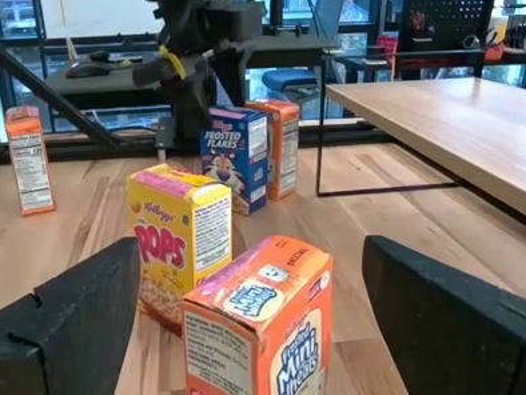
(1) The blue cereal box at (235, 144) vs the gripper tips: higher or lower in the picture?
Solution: higher
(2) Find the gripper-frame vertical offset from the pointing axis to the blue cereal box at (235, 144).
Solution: down by 84 mm
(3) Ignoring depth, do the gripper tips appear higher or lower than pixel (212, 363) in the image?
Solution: higher
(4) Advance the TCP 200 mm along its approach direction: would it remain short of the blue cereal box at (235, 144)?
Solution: yes
